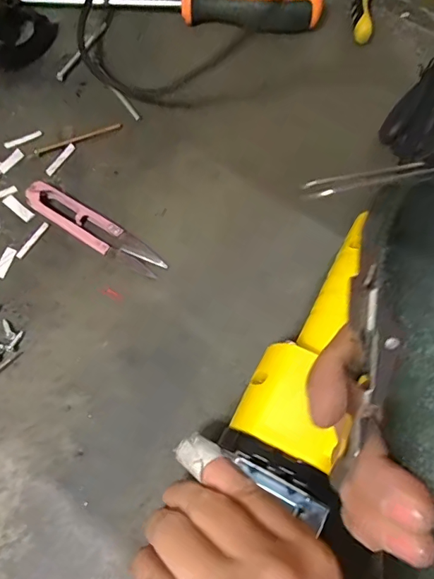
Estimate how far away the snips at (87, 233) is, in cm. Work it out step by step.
Edge pixels: (31, 184), (166, 269)
Real span ≈ 10.3 cm
Apparent span = √((166 - 31)² + (269 - 184)²) = 160 px
Focal length ≈ 450 px
Depth = focal length · real span / apparent span = 450 · 10.3 / 160 = 29.0 cm
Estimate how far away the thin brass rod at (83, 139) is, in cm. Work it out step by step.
Edge pixels: (34, 154), (122, 125)
Real span ≈ 6.6 cm
Apparent span = √((122 - 34)² + (154 - 125)²) = 93 px
Depth = focal length · real span / apparent span = 450 · 6.6 / 93 = 31.9 cm
